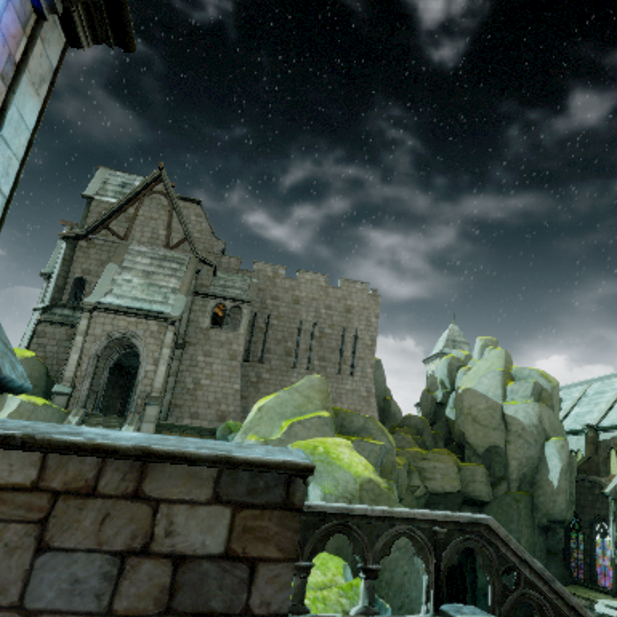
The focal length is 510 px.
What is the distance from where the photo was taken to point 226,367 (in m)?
33.3

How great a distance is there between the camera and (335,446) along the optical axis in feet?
56.7

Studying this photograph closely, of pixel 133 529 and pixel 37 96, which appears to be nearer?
pixel 133 529

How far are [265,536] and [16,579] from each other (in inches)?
54.5

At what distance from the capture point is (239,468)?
353cm

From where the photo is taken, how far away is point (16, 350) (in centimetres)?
2912

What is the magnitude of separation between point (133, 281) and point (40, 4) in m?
26.6

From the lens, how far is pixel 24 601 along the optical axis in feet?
10.5

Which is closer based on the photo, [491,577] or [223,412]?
[491,577]

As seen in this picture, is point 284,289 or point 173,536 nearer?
point 173,536

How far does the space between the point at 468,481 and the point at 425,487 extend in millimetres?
3553

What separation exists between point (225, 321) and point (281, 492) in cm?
3103

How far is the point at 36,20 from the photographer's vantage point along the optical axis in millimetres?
6494

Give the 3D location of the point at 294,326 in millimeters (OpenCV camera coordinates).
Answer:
(-762, 1309, 37457)

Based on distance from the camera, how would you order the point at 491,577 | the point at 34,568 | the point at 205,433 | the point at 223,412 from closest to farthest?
the point at 34,568 < the point at 491,577 < the point at 205,433 < the point at 223,412

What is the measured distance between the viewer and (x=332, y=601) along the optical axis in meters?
8.89

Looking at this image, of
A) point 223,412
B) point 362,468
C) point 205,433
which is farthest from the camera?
point 223,412

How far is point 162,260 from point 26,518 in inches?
1248

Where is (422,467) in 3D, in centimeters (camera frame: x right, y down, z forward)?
(796, 1094, 3432)

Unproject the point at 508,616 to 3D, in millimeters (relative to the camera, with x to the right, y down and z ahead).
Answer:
(2708, 4150, 6516)

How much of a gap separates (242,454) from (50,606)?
4.30 ft

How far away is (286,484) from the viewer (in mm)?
3566

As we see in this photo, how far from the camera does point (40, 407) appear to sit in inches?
1001
